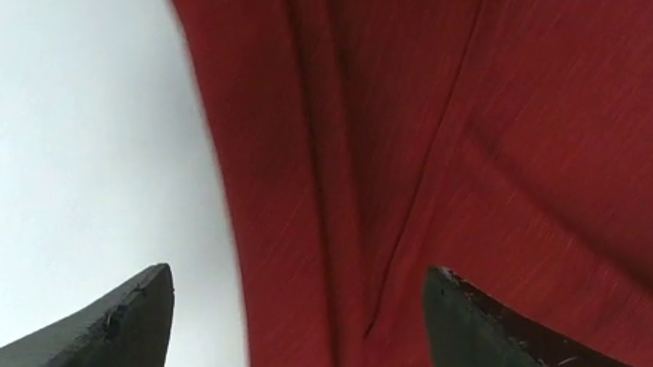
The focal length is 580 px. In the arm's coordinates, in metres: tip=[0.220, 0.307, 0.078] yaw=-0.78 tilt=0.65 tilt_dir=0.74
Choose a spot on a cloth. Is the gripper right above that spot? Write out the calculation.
Cloth: at (480, 65)
Going straight down, the gripper lands at: (293, 231)
Gap right in the image ≈ 0.063 m
Gap up in the image ≈ 0.054 m
Image right, in the arm's axes = (cos(yaw), sin(yaw)) = (cos(-0.78), sin(-0.78)) = (0.711, -0.703)
Image up, in the arm's axes = (-sin(yaw), cos(yaw)) = (0.703, 0.711)
Move = gap right × image right + gap up × image up = 0.063 × (0.711, -0.703) + 0.054 × (0.703, 0.711) = (0.083, -0.006) m
Goal = tip + move = (0.220, 0.307) + (0.083, -0.006) = (0.303, 0.301) m
Distance to move = √(0.083² + (-0.006)²) = 0.083 m
Lined up (within 0.02 m)? 0.083 ≥ 0.02, so no
